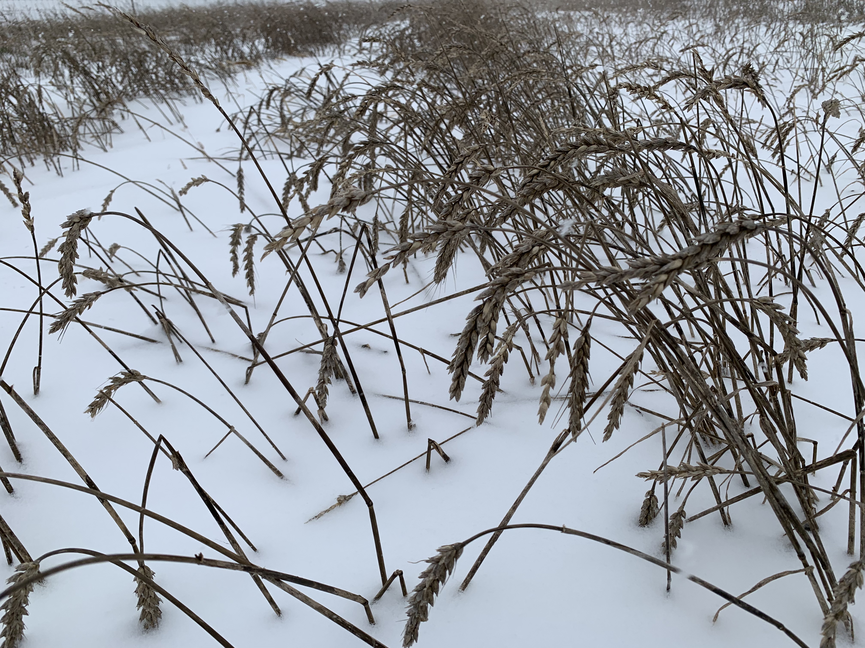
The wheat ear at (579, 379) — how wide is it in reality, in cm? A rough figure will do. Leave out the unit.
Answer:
1
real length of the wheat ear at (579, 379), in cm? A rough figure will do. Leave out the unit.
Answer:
8
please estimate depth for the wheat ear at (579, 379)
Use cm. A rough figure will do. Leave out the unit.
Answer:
39
